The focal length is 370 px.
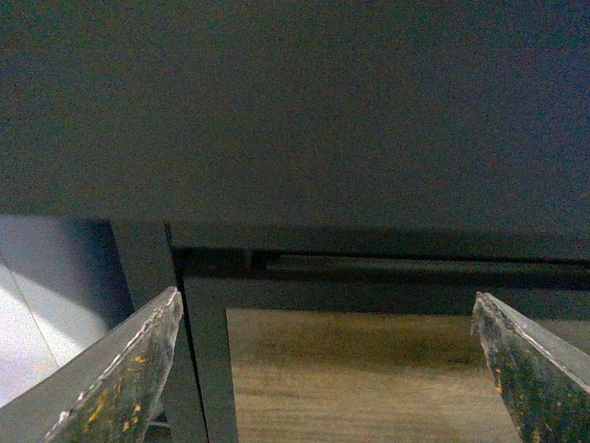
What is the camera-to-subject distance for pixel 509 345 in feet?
0.28

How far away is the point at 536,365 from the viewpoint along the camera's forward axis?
0.256ft

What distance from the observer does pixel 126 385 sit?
7.5cm

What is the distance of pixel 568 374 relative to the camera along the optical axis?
0.07 metres

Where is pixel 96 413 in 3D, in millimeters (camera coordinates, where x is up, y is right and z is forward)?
(-34, -36, 66)

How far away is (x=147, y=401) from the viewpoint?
3.30 inches

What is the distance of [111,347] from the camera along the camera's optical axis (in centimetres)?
7.4

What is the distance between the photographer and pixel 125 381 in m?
0.07

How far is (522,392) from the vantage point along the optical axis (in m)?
0.08

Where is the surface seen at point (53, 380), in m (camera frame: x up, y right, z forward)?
(-0.028, -0.044, 0.066)

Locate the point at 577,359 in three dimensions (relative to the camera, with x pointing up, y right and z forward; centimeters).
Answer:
(-2.7, 5.7, 7.3)

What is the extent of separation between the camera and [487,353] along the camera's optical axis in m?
0.10
